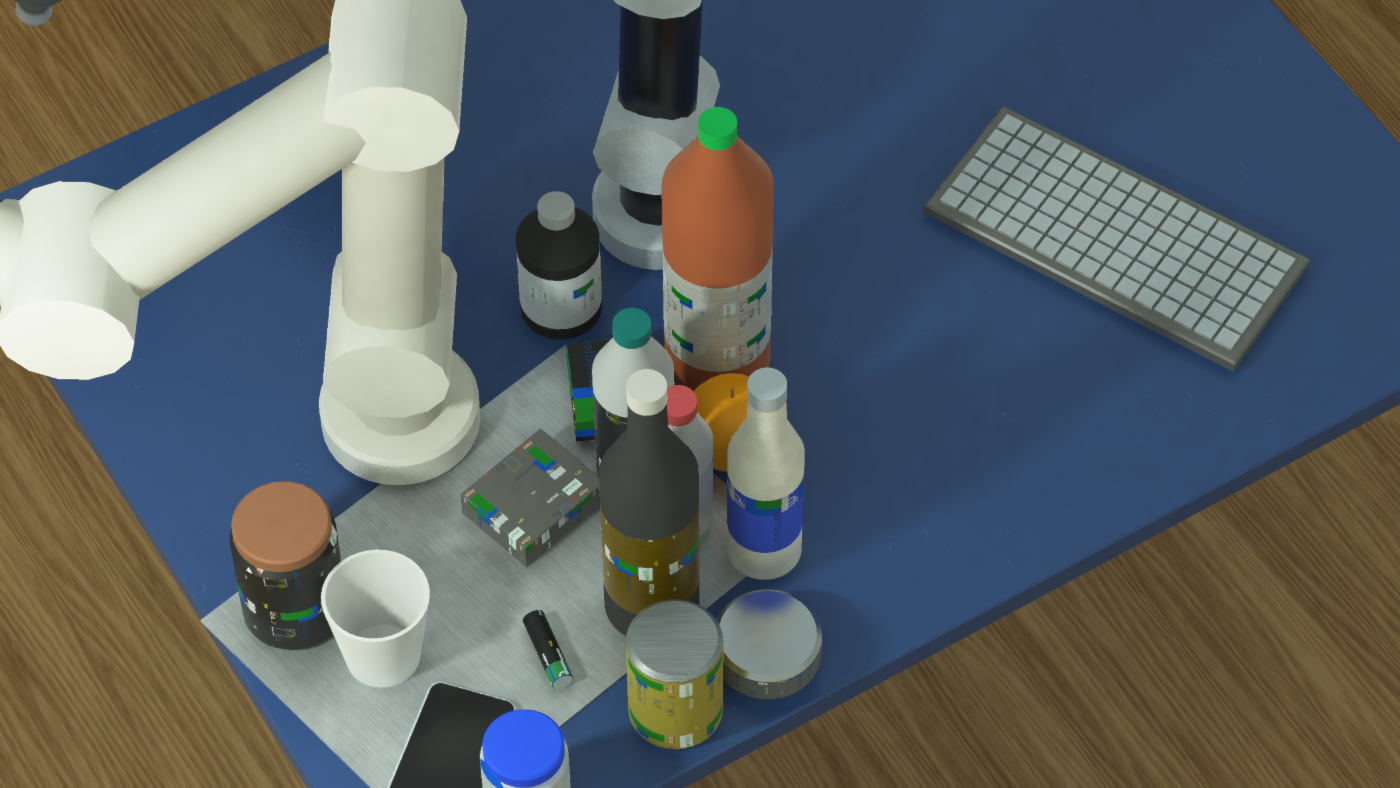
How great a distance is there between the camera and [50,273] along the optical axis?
2899mm

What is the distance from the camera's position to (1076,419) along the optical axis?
3324 mm

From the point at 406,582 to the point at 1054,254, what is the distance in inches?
25.07

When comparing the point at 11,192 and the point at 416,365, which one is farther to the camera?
the point at 11,192

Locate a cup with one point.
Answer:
[377,614]

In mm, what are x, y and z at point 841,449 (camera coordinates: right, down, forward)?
(116, 45, 3308)

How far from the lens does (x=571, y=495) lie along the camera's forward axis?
3.245m

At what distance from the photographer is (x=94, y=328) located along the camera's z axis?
114.63 inches

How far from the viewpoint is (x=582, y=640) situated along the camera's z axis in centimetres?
320.2

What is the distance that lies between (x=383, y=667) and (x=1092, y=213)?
73.9 cm

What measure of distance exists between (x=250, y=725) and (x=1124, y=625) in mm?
893

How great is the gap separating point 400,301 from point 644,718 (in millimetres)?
373

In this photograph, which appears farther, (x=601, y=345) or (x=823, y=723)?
(x=823, y=723)

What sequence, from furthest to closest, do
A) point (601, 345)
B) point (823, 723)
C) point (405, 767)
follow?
point (823, 723) > point (601, 345) > point (405, 767)

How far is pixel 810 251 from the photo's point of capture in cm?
342.3

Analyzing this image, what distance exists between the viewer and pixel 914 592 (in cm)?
322.9

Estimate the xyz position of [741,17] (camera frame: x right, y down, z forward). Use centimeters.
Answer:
(3.7, -33.2, 357.0)

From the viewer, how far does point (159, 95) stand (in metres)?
4.529
